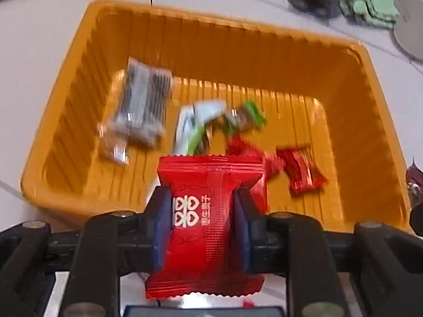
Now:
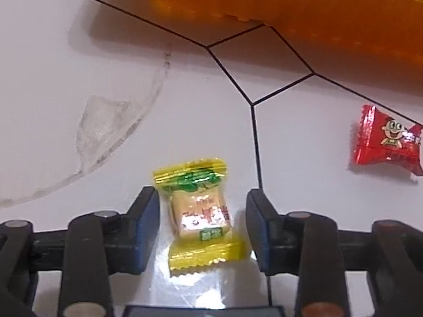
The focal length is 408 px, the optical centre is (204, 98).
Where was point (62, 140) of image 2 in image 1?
out of view
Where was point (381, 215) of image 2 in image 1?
out of view
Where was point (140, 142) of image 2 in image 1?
out of view
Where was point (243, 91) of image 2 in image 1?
hidden
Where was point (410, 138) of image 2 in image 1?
out of view
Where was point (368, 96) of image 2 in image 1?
hidden
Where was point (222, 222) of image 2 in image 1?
out of view
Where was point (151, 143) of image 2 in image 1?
out of view
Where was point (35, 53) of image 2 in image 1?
out of view
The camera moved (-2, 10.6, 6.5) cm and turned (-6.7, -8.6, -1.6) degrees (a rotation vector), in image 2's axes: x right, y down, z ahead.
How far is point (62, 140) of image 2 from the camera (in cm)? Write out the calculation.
Match in image 1: out of view, so can't triangulate
Depth by eye ≈ 18.9 cm
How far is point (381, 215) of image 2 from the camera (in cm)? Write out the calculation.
Match in image 1: out of view, so can't triangulate
Depth by eye ≈ 17.9 cm
